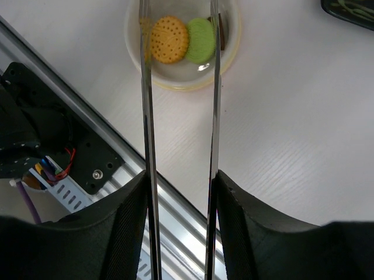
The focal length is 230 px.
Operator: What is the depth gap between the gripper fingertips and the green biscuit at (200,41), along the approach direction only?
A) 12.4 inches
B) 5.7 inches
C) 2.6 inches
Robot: B) 5.7 inches
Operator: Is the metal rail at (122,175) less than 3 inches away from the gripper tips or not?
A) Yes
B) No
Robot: B) No
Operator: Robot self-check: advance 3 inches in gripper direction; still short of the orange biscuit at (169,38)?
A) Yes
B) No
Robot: A) Yes
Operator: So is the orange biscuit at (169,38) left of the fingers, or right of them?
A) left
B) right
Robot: A) left
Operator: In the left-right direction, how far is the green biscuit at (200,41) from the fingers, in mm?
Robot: right: 18 millimetres
